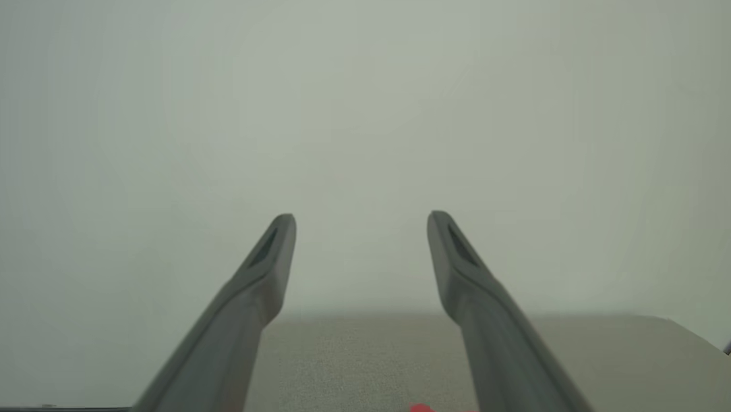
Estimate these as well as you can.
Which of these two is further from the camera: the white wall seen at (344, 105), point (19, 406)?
point (19, 406)

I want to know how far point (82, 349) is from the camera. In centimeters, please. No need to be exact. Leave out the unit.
49

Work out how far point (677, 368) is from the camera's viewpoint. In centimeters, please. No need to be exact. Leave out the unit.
56

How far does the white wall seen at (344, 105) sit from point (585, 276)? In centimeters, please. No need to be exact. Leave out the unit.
59

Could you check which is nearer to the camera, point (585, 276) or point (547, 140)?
point (547, 140)

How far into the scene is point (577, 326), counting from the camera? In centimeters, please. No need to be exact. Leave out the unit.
62

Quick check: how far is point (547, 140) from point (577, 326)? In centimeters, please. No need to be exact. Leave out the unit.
36

